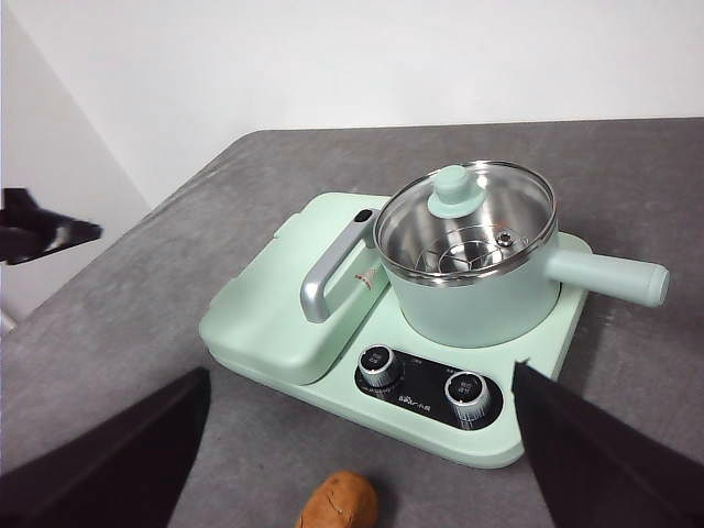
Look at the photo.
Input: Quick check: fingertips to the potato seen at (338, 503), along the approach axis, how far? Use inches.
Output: 7.3 in
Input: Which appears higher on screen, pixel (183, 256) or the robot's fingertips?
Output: Pixel (183, 256)
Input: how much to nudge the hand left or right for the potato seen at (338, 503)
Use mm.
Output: Left 18 mm
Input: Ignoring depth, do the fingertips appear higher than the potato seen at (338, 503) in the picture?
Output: Yes
